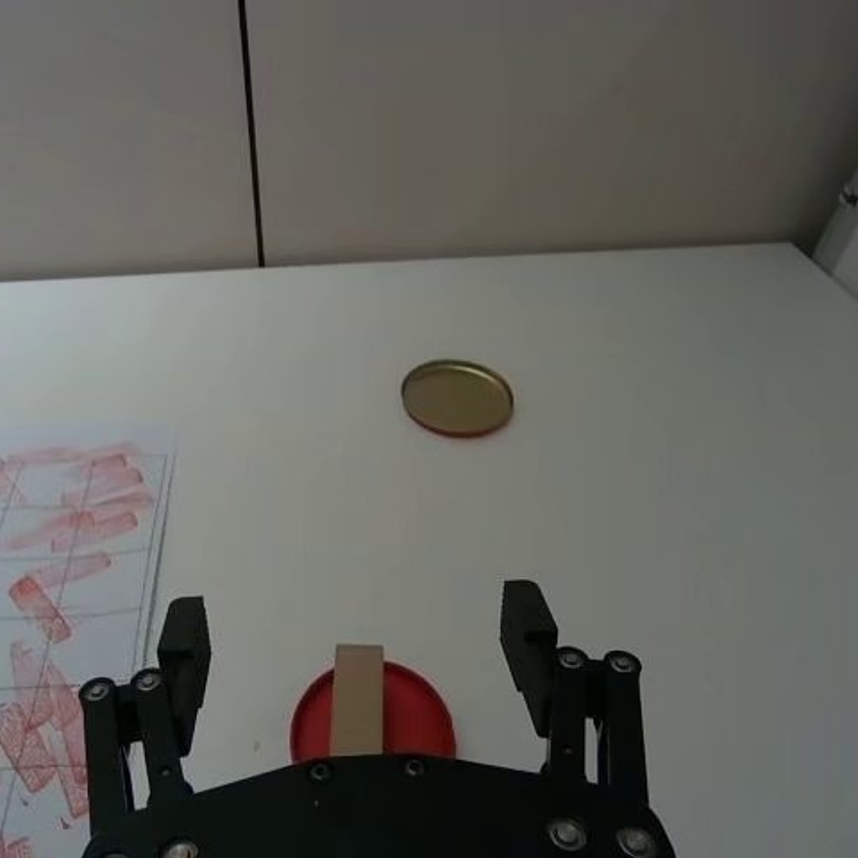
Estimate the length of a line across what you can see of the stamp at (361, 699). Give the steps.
Actual size: about 1.8 cm
Endpoints: (332, 699), (384, 700)
Apparent size = sqrt((384 - 332)^2 + (700 - 699)^2) = 52 px
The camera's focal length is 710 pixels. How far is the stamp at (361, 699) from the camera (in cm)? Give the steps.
Distance = focal length * actual size / apparent size = 710 * 1.8 / 52 = 24.6 cm
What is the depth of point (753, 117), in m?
0.488
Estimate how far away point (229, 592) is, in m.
0.325
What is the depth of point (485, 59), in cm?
44.6
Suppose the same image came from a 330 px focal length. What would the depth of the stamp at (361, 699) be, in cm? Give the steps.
Distance = focal length * actual size / apparent size = 330 * 1.8 / 52 = 11.4 cm
